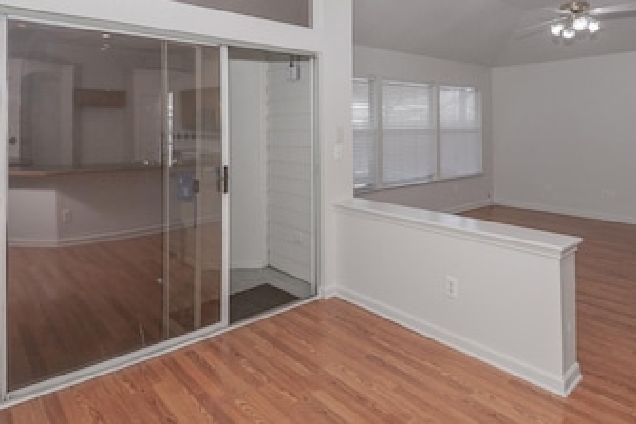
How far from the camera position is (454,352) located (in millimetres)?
2795

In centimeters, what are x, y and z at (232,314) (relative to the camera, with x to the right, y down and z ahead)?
(-61, 73, 341)

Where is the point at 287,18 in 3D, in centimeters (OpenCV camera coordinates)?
(-23, -158, 320)

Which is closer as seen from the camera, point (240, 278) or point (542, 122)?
point (240, 278)

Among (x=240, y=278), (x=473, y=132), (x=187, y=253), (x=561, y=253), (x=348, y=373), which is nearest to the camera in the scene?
(x=561, y=253)

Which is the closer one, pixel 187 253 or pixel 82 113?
pixel 82 113

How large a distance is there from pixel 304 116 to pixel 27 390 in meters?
2.47

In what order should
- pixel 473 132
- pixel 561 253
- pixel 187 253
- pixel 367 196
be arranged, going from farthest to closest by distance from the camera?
pixel 473 132, pixel 367 196, pixel 187 253, pixel 561 253

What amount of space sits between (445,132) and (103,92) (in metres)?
5.46

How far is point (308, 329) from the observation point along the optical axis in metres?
3.21

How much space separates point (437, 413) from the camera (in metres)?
2.26

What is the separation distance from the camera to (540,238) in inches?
90.5

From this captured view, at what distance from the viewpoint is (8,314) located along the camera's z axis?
8.29 ft

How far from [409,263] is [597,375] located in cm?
129

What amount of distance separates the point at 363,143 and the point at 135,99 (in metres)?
3.62

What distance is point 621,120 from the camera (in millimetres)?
5872

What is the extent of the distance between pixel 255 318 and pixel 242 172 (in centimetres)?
114

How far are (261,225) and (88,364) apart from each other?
1.55 metres

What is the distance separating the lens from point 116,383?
272 centimetres

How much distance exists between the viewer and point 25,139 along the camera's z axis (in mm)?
2411

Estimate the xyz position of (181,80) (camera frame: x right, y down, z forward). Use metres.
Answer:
(-0.90, -0.91, 2.82)

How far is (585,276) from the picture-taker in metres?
4.06

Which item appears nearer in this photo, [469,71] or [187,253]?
[187,253]
